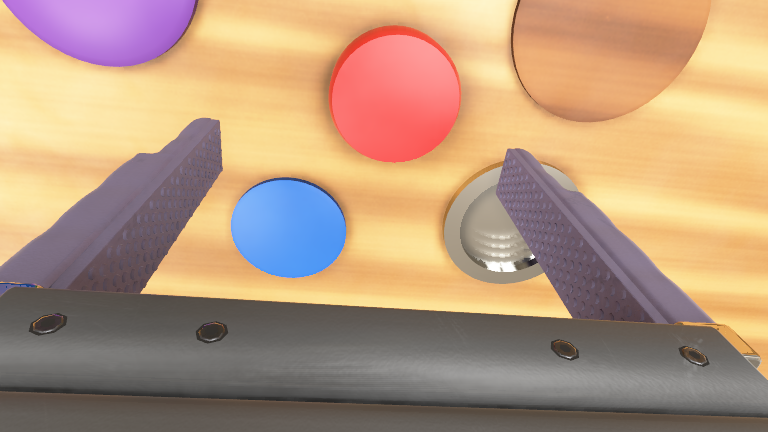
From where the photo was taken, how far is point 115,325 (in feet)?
0.227

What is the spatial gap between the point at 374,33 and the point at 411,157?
0.211 feet

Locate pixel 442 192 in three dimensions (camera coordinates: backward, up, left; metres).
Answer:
(-0.272, 0.014, -0.036)

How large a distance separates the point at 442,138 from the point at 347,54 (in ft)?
0.210

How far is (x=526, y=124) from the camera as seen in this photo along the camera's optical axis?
254mm

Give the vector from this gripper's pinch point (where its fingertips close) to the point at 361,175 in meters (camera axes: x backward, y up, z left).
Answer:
(-0.058, -0.003, 0.005)

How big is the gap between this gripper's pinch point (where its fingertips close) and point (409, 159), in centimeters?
4.0

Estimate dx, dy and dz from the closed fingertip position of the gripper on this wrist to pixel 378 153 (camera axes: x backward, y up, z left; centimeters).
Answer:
(-3.0, 0.7, -0.6)

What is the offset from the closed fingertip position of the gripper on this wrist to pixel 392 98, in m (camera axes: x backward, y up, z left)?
(-0.015, 0.032, -0.013)

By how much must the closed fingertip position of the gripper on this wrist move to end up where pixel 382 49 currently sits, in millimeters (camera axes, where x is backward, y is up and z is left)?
(-4, 52, -8)

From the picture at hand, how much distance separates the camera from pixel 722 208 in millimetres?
289

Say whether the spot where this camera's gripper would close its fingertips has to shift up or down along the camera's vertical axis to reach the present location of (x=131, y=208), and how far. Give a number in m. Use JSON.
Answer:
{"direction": "down", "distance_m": 0.024}

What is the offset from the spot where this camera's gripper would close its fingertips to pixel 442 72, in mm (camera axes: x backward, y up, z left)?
(-11, 43, -37)

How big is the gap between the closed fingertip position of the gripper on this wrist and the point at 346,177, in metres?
0.060

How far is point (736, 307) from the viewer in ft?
1.090

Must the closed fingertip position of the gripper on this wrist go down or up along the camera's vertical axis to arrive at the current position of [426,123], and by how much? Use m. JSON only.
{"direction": "up", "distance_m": 0.021}

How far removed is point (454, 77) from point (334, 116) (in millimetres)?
63

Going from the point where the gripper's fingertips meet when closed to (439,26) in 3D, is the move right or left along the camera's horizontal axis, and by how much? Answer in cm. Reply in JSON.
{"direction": "right", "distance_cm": 3.7}

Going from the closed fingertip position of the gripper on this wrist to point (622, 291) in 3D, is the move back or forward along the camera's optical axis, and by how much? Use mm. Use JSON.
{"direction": "back", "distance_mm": 90}

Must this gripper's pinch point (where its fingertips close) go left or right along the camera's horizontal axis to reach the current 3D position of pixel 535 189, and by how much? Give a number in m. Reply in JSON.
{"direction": "right", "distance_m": 0.067}
